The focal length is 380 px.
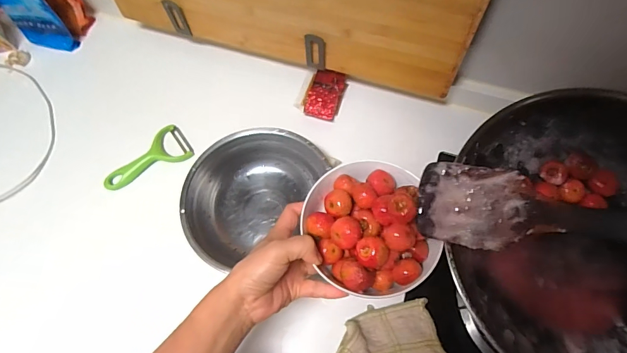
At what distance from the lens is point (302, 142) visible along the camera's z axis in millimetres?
532

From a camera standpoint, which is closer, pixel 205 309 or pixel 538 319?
pixel 205 309

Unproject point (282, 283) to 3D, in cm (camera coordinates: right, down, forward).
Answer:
(-3.1, 10.7, 38.2)

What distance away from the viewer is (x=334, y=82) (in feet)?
1.997

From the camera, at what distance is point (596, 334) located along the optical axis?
15.87 inches

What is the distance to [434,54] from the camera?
0.502 metres

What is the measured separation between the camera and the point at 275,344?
482mm

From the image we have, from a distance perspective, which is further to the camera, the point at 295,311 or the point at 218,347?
the point at 295,311

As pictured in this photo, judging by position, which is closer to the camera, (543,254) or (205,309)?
(205,309)

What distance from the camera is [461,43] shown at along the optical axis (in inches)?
18.62

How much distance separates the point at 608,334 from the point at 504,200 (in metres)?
0.241

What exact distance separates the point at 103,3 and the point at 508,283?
31.66 inches

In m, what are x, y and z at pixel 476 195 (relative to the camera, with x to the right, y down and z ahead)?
(0.134, 0.015, 0.314)

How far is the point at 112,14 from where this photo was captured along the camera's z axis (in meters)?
0.722

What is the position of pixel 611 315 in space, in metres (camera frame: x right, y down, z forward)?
(0.321, 0.150, 0.410)

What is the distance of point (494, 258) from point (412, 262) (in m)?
0.125

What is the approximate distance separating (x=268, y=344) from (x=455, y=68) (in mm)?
434

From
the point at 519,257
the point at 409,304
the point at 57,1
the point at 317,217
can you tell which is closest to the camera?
the point at 317,217

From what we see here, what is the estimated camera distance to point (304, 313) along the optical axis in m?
0.489

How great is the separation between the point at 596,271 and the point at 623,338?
7.0cm

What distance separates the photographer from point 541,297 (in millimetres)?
420

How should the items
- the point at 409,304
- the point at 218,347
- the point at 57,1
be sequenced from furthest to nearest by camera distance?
the point at 57,1 → the point at 409,304 → the point at 218,347

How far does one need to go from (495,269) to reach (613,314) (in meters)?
0.128
